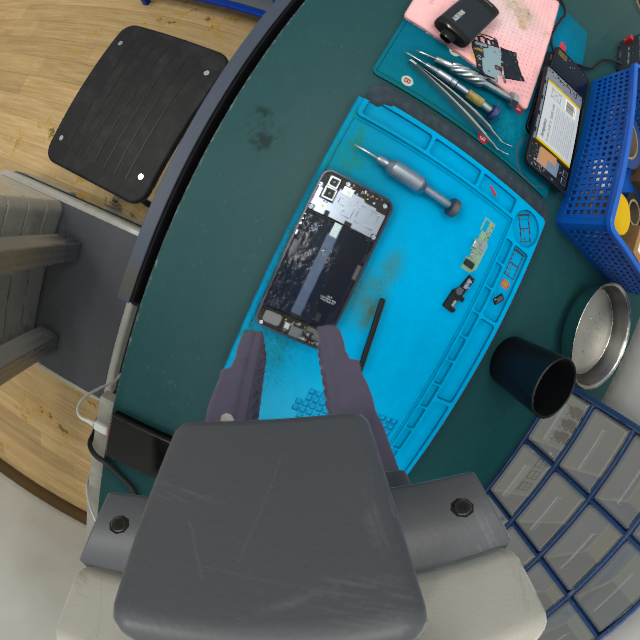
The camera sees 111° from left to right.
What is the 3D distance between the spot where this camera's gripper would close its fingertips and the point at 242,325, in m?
0.15

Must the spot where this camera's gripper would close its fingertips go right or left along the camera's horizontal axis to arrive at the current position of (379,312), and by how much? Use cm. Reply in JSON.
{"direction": "right", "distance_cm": 7.1}

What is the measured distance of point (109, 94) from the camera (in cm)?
46.1

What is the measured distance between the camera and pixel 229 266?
0.29m

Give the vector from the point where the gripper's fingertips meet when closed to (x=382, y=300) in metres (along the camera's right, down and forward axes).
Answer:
(0.074, -0.030, 0.140)

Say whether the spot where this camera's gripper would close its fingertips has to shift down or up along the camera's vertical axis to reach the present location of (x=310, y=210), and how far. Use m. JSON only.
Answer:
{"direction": "up", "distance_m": 0.108}

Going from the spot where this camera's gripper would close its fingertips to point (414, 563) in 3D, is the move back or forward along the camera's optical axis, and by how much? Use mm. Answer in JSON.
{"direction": "back", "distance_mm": 125}

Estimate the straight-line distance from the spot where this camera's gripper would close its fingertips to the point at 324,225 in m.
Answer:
0.15

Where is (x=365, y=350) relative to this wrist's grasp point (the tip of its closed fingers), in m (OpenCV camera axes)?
(0.059, 0.018, 0.151)

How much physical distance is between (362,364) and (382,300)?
0.07 m

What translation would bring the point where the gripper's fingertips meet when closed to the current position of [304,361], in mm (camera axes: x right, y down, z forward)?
(0, 29, 151)

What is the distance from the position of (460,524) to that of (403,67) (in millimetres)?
365

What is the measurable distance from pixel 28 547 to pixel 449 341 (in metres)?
1.84

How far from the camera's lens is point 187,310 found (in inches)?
11.69

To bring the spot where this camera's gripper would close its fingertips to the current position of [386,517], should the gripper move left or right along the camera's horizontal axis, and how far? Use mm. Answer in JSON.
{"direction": "right", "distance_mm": 22}

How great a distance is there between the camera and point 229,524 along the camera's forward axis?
0.100 ft

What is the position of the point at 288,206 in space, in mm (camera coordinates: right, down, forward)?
(-29, -103, 285)

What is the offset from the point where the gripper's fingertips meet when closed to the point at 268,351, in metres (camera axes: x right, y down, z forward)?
(-0.035, 0.018, 0.144)

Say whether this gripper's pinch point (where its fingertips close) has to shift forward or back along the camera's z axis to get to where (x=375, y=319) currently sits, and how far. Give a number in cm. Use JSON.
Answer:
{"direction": "forward", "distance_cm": 14.4}

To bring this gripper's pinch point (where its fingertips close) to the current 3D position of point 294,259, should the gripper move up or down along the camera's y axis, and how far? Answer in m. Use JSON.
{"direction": "up", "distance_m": 0.065}
